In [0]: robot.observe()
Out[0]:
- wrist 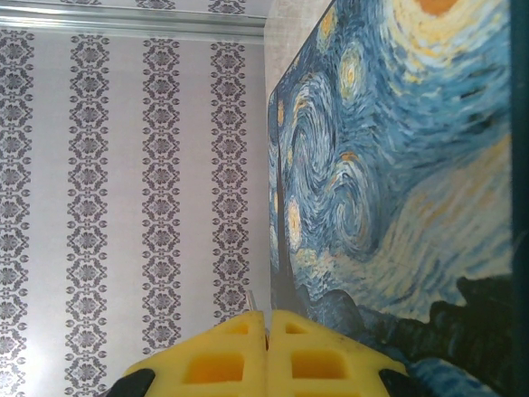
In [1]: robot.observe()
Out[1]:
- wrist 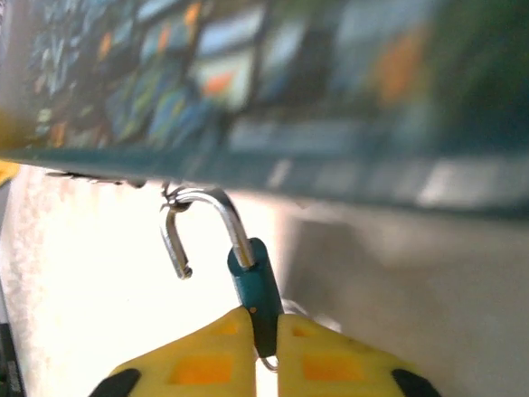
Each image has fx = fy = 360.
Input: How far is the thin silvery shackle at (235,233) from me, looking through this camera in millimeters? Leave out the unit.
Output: 89
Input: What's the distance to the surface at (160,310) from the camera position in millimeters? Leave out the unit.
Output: 171
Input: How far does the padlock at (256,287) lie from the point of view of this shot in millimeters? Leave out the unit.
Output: 93
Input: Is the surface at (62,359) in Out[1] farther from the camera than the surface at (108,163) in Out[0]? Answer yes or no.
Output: no
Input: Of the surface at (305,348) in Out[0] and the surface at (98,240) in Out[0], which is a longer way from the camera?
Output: surface at (98,240) in Out[0]
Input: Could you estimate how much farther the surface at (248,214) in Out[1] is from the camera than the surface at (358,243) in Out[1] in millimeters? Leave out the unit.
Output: 34
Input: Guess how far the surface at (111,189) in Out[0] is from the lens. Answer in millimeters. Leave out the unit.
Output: 674
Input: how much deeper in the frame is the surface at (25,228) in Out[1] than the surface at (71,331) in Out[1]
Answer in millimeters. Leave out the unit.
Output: 158
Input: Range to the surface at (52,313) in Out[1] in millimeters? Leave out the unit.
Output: 299
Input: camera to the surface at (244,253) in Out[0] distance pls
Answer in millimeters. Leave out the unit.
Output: 701
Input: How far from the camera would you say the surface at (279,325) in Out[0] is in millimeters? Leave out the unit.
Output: 81
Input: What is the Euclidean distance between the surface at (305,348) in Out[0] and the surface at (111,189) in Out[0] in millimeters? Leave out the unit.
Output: 674
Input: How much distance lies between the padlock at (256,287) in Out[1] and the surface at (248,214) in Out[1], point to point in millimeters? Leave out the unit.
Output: 43
